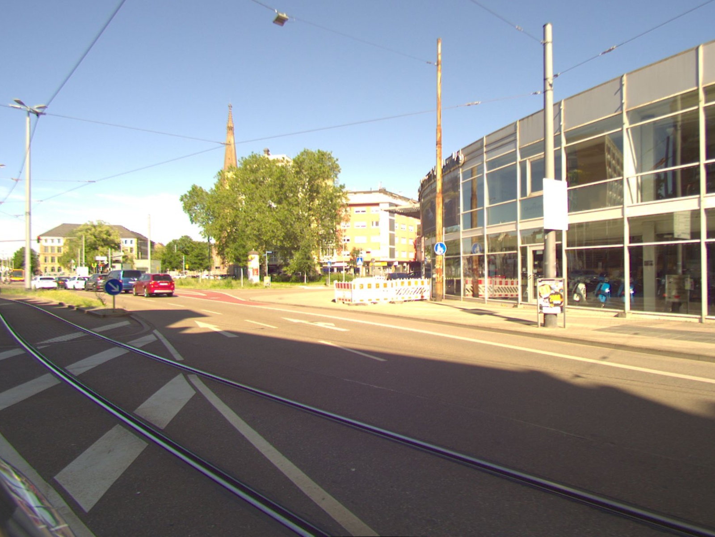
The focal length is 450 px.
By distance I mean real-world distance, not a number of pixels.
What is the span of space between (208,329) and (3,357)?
467 centimetres

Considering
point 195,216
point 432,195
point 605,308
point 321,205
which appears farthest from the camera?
point 195,216

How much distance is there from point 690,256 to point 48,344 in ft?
78.6

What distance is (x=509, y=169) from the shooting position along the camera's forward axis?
19522 millimetres

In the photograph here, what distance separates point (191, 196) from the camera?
75.6m

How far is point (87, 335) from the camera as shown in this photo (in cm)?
1129

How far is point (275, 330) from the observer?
12.2m

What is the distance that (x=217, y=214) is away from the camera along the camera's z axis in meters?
67.4

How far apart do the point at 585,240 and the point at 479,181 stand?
7377 mm

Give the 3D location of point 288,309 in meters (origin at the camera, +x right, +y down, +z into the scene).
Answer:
(-3.31, 1.90, 21.60)

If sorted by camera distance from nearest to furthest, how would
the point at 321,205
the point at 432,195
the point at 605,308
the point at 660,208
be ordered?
the point at 660,208 < the point at 605,308 < the point at 432,195 < the point at 321,205

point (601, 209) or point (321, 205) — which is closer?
point (601, 209)

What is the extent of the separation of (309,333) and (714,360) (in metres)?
8.49

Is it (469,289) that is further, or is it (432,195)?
(432,195)

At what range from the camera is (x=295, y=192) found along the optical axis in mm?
61459

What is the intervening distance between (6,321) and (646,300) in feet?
69.0

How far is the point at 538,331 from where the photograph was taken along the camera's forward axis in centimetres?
1070

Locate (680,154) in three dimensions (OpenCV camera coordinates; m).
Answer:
(13.42, -4.60, 17.94)

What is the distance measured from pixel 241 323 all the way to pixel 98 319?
553 cm

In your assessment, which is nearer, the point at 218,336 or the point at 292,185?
the point at 218,336

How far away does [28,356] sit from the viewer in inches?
329

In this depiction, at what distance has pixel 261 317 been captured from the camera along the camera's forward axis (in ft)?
54.5

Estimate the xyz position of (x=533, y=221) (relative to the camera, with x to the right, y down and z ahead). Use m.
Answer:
(6.58, -1.70, 16.40)
